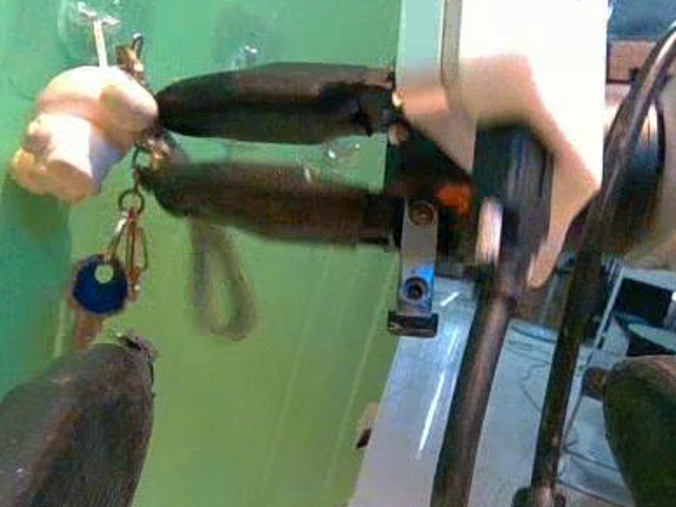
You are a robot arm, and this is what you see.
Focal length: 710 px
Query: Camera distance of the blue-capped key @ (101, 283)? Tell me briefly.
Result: 25 cm, roughly.
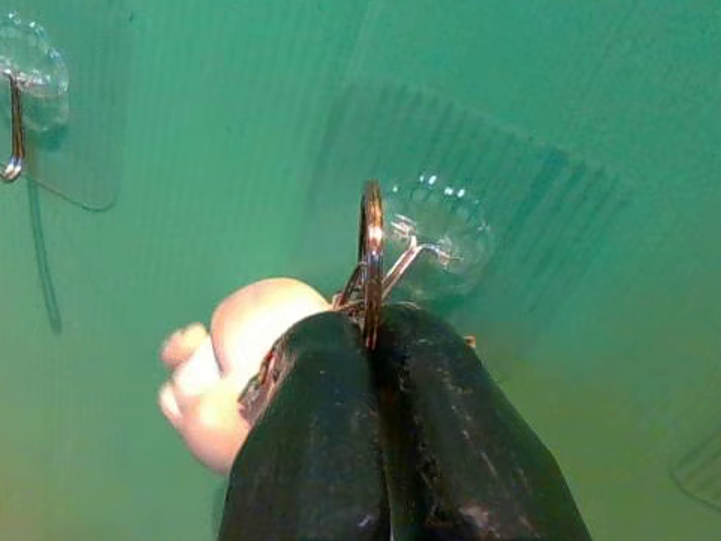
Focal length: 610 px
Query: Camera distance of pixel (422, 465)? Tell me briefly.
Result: 6 cm, roughly.
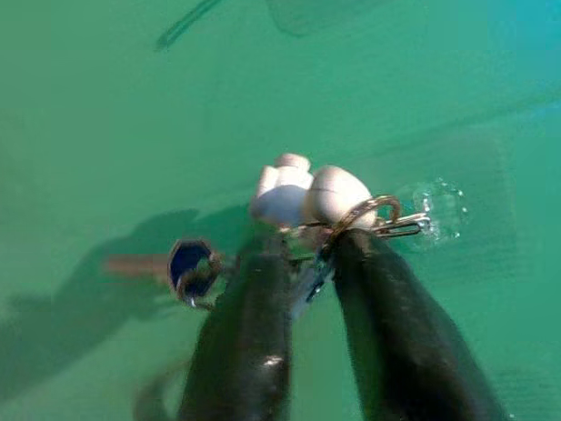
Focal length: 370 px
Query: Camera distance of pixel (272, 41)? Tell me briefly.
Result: 14 cm, roughly.
